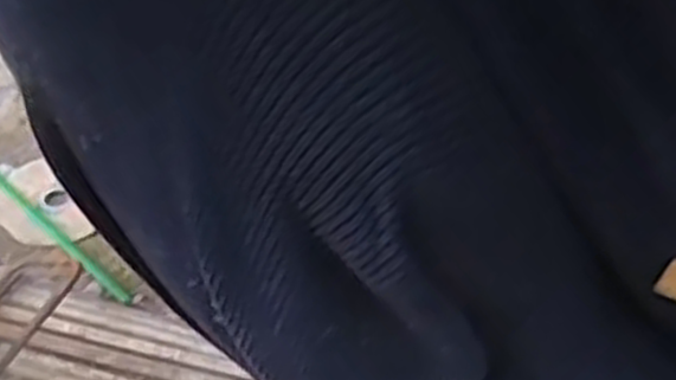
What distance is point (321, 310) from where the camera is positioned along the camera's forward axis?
0.21 meters

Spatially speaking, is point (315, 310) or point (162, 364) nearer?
point (315, 310)

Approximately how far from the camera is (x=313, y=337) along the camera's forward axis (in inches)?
8.57

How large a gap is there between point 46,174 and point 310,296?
495 mm

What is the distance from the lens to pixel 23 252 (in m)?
0.62

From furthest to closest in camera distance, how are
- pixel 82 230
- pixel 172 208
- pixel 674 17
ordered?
pixel 82 230 > pixel 172 208 > pixel 674 17

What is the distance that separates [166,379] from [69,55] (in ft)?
1.25

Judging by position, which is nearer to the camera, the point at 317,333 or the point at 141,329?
the point at 317,333

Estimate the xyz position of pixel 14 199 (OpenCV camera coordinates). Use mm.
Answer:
(-223, 7, 649)

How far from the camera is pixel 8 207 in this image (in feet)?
2.10

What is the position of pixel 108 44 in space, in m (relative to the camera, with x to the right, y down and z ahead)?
(-0.045, -0.029, 0.186)

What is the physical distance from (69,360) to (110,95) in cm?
39.5

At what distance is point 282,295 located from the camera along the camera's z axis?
207mm

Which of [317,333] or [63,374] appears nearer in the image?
[317,333]

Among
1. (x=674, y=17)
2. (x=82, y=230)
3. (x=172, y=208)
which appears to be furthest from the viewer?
(x=82, y=230)

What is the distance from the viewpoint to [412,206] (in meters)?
0.19

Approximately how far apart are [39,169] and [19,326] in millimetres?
145

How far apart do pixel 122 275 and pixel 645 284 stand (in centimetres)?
45.0

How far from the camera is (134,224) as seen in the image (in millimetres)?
217

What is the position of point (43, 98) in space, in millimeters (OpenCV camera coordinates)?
(-64, -20, 205)

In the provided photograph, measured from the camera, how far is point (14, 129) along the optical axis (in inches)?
27.54

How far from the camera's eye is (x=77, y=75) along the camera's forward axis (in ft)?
0.63

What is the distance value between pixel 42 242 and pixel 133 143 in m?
0.46
